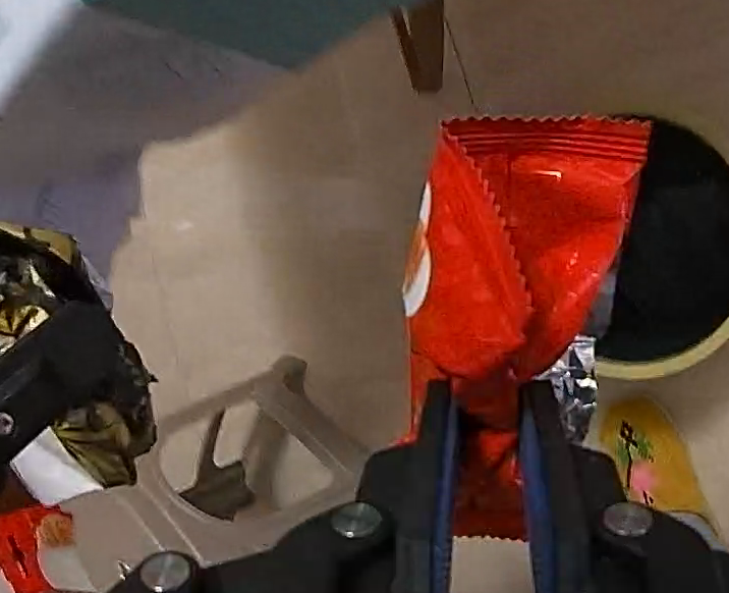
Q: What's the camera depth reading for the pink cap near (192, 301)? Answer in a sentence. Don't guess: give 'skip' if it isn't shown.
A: skip
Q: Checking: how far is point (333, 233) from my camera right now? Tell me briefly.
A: Depth: 0.969 metres.
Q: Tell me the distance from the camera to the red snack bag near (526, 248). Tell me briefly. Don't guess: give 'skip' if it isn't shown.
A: Around 0.116 metres.
